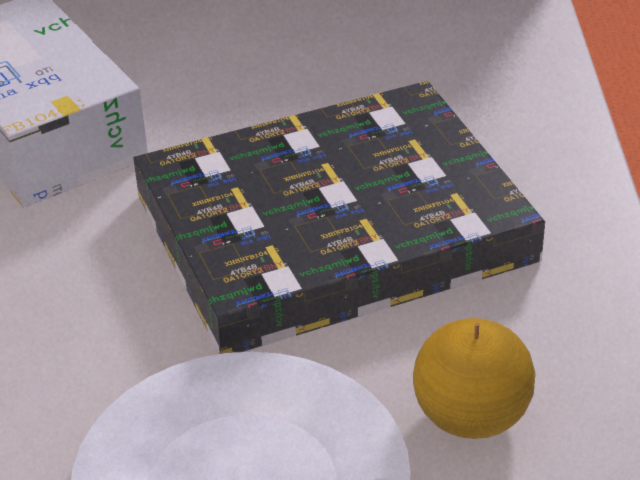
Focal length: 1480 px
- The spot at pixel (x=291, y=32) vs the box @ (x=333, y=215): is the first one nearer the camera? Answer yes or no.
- no
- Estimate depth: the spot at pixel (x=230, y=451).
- Relative to the camera, the spot at pixel (x=230, y=451) sits at a depth of 0.844 meters.
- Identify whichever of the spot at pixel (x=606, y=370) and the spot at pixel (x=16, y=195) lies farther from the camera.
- Of the spot at pixel (x=606, y=370) and the spot at pixel (x=16, y=195), the more distant from the viewpoint is the spot at pixel (x=16, y=195).
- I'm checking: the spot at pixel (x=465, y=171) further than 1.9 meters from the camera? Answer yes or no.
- no
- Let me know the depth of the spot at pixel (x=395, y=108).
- Measured from the camera, the spot at pixel (x=395, y=108) is 1.041 meters away.
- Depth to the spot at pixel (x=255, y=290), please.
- Measured from the camera, the spot at pixel (x=255, y=290) is 0.900 meters away.
